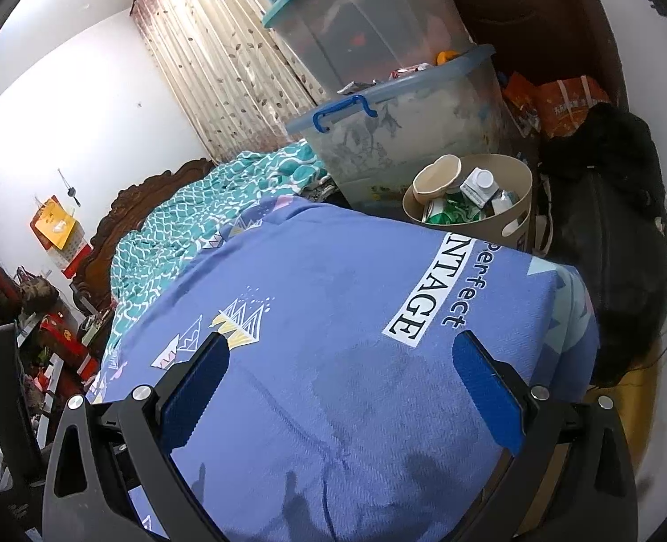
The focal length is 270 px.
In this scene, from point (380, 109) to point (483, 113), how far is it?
23.9 centimetres

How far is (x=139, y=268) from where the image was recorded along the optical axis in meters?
1.536

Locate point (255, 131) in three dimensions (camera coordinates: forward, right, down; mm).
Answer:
(1704, -555, -980)

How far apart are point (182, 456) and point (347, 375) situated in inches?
8.57

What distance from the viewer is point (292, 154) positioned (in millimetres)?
957

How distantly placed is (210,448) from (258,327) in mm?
166

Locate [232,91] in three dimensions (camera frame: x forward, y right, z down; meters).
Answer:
(1.505, -0.707, -1.232)

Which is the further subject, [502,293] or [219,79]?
[219,79]

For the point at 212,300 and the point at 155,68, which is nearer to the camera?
the point at 212,300

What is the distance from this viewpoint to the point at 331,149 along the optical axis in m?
0.622

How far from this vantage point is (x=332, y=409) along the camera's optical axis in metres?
0.202

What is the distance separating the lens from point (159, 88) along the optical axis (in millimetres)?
1814

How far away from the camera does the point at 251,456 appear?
0.639ft

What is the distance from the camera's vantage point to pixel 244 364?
29.7 centimetres

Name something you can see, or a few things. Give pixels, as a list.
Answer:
- trash bin (514, 197)

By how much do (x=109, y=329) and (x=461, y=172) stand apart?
2255mm

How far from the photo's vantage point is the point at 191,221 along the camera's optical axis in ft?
5.251

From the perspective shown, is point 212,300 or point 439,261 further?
point 212,300
